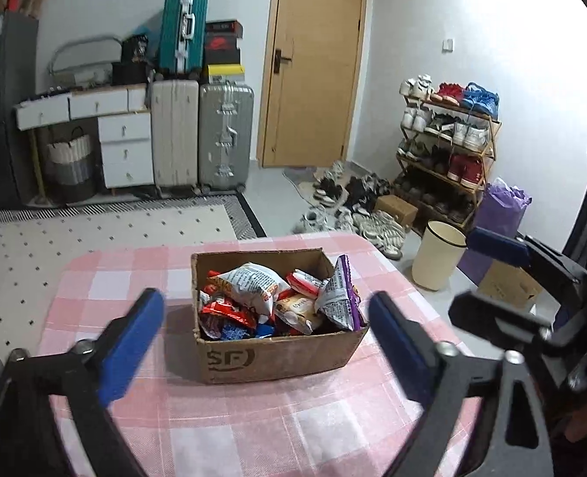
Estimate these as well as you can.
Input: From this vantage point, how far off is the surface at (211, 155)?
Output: roughly 1.71 meters
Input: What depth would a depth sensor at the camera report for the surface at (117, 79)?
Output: roughly 1.22 meters
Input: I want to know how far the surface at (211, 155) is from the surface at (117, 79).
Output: roughly 0.87 meters
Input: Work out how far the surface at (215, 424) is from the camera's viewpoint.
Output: roughly 0.27 meters
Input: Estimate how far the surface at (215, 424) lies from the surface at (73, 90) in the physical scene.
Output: roughly 1.95 meters
